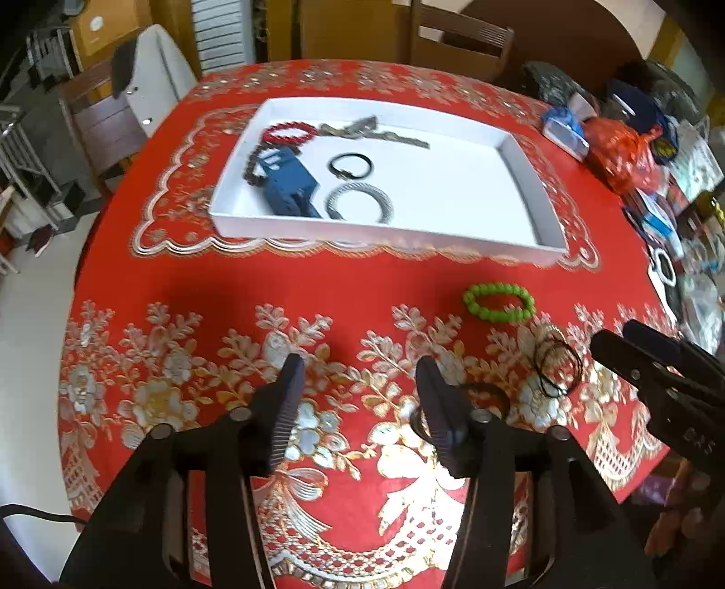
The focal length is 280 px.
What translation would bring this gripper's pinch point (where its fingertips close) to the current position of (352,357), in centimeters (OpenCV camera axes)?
(-0.4, 0.8, 6.2)

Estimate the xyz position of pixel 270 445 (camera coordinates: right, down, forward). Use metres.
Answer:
(-0.026, 0.043, 0.070)

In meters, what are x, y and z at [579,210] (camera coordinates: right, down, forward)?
(0.329, -0.129, 0.306)

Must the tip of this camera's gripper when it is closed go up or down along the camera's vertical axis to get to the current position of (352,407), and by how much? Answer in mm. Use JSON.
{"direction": "down", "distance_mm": 40}

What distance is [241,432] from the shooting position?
69mm

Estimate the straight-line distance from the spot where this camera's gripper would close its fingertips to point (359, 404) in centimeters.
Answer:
6.2

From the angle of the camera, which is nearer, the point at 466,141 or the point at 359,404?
the point at 359,404

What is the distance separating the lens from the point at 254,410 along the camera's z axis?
80 millimetres

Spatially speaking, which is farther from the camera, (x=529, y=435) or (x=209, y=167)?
(x=209, y=167)

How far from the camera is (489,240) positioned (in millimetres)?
213

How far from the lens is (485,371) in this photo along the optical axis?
19.6 cm

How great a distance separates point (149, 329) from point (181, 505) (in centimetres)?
18.5

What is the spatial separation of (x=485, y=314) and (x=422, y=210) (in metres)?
0.113

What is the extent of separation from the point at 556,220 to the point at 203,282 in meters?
0.347

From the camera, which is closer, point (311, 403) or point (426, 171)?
point (311, 403)

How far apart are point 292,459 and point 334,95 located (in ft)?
1.510

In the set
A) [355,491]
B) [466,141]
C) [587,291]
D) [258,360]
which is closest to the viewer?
[355,491]

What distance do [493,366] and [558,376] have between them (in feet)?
0.251

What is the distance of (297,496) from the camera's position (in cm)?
14.8

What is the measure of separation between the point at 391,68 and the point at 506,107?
0.841 feet

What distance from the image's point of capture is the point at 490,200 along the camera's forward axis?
0.275 metres

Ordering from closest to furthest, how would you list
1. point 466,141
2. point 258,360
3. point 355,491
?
point 355,491, point 258,360, point 466,141

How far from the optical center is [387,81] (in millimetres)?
395

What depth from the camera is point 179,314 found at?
191 millimetres

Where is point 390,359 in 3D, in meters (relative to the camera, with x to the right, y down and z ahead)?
(0.023, 0.045, 0.195)

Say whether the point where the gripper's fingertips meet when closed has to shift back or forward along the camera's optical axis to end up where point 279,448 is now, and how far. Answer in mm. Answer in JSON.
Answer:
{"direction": "back", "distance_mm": 54}

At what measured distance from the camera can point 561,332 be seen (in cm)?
21.8
